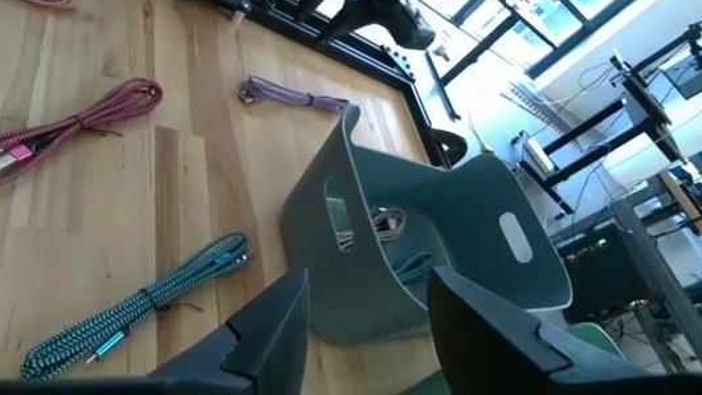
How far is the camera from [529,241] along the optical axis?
1.561 feet

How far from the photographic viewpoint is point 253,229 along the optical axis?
0.365 meters

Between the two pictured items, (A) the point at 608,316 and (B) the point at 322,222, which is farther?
(A) the point at 608,316

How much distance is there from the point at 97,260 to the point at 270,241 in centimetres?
13.9

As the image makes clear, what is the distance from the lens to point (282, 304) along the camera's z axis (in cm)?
8.1

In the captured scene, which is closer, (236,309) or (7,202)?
(7,202)

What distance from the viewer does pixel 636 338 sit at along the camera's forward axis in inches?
106.85

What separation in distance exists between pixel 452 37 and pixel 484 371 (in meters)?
3.928

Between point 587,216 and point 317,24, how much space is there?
3.176 metres

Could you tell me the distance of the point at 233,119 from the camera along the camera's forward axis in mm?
423

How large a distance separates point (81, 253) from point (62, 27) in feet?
0.682

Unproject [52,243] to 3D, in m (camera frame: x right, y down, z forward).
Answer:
(-0.185, 0.028, 0.255)

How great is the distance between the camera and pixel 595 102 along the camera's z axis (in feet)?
12.287

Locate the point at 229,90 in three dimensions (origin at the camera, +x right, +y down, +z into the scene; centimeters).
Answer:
(-12.6, -11.0, 44.2)

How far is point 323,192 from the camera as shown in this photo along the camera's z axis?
0.328m

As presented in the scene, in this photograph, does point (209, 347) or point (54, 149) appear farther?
point (54, 149)

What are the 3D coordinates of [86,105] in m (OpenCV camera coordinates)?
(-0.205, -0.071, 0.324)

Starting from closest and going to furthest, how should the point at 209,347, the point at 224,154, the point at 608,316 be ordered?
the point at 209,347, the point at 224,154, the point at 608,316

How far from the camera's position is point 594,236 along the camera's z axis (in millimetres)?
2699

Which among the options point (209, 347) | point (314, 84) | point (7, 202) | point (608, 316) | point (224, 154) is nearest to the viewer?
point (209, 347)

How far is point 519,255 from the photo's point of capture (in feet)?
1.571

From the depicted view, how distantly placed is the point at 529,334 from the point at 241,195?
333 millimetres

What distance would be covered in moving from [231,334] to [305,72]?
52.3cm
